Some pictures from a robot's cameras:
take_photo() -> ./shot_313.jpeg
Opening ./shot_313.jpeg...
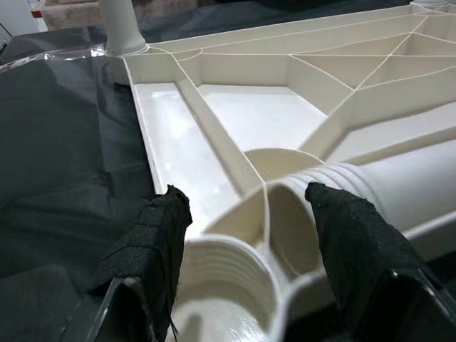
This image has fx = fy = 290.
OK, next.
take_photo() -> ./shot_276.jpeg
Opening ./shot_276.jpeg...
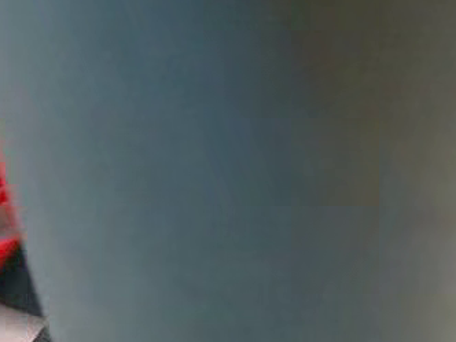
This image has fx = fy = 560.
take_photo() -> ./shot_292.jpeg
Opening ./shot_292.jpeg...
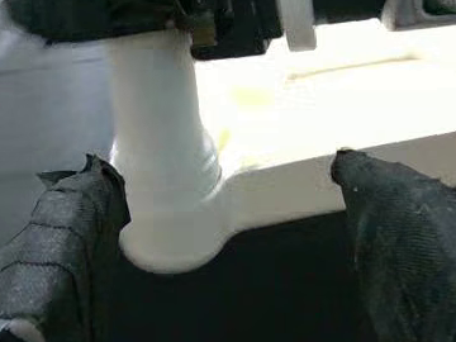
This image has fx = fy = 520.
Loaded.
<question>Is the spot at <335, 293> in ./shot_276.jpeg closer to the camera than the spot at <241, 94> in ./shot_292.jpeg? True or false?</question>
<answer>true</answer>
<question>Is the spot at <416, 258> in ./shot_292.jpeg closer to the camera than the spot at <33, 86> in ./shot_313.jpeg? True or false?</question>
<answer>true</answer>
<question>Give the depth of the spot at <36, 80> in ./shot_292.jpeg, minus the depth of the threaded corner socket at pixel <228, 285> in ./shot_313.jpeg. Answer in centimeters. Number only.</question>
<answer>29.7</answer>
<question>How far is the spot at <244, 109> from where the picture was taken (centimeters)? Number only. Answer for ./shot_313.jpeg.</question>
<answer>27.8</answer>
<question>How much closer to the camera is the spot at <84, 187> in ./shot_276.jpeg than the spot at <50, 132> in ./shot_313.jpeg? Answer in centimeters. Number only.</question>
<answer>22.1</answer>
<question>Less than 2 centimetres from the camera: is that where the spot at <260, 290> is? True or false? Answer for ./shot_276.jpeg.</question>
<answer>false</answer>
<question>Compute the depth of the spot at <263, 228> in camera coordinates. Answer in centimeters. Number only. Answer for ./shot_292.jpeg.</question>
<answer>23.4</answer>
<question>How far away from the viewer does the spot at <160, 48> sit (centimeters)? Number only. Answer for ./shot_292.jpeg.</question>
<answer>16.8</answer>
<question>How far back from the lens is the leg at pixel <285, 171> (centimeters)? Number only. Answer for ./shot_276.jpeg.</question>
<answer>4.3</answer>
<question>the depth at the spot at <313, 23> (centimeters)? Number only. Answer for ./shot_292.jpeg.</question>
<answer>15.7</answer>
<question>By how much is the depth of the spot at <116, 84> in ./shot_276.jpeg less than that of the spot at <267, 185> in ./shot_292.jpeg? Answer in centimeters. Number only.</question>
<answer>19.1</answer>
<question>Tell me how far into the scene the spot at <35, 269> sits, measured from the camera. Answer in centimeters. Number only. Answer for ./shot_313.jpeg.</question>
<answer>15.2</answer>
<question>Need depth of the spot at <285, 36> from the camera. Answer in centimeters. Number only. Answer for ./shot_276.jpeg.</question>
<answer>4.0</answer>
